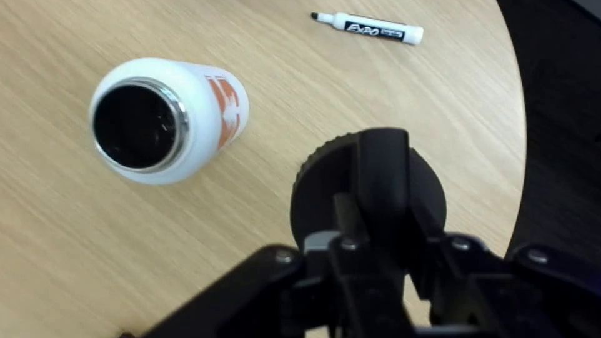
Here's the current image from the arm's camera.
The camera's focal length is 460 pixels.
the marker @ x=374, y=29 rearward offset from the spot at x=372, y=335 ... 15.7 inches
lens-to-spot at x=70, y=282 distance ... 22.0 inches
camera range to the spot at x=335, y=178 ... 7.5 inches
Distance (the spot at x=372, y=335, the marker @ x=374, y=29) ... 17.3 inches
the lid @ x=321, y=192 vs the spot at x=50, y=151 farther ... the spot at x=50, y=151
